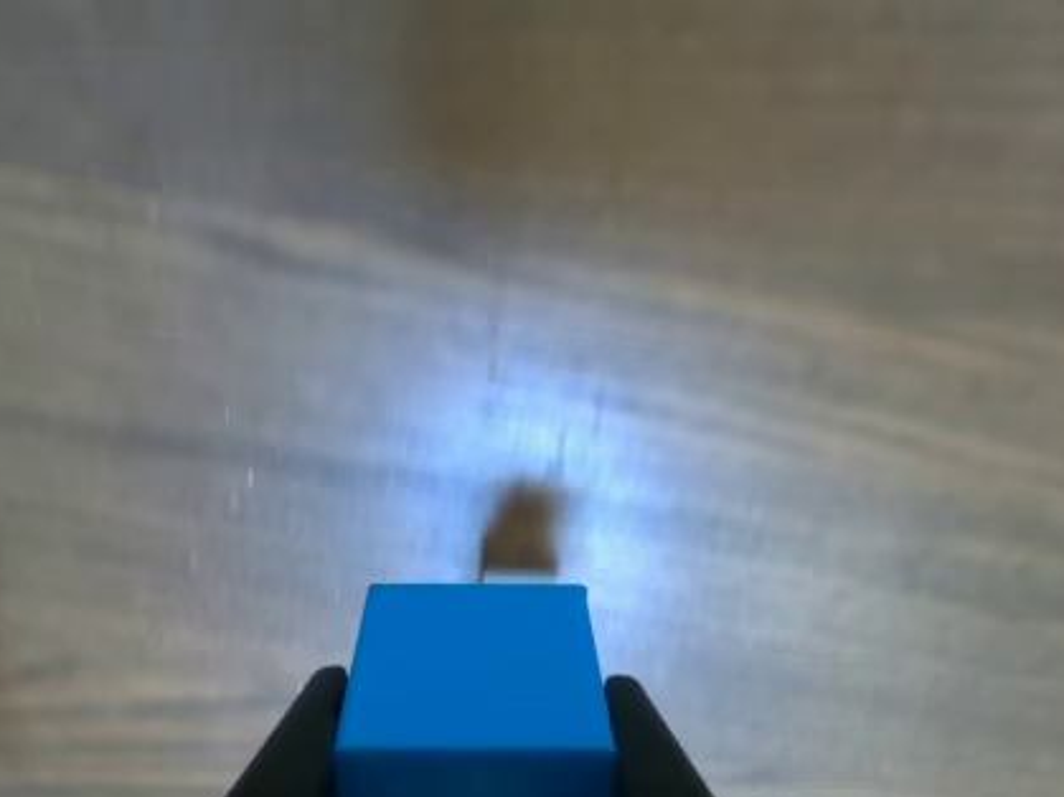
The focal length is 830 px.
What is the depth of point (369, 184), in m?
0.253
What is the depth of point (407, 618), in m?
0.095
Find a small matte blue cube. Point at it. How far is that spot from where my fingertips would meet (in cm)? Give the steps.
Where the fingertips would meet: at (486, 721), depth: about 9.9 cm
Small matte blue cube: at (473, 739), depth: about 7.7 cm
Forward = object depth - fingertip depth = 7.7 - 9.9 = -2.2 cm
Right of the fingertips: about -0.1 cm
Down from the fingertips: about -0.5 cm
Total distance = sqrt(forward^2 + right^2 + down^2) = sqrt((-2.2)^2 + (-0.1)^2 + (-0.5)^2) = 2.3 cm
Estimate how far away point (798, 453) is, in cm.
26.5
